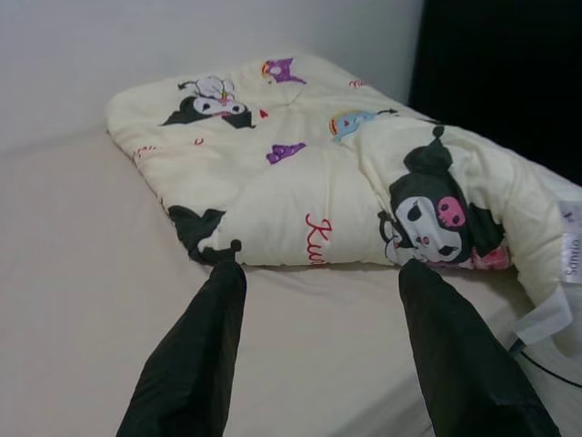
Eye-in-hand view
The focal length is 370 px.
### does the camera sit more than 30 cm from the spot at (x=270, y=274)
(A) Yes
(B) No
A

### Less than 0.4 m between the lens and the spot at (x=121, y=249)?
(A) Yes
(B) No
B

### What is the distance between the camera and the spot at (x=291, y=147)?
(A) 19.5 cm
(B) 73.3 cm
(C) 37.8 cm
B

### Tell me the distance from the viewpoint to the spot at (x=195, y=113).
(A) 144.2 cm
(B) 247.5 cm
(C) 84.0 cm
C

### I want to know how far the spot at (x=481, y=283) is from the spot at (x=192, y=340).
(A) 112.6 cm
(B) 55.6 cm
B

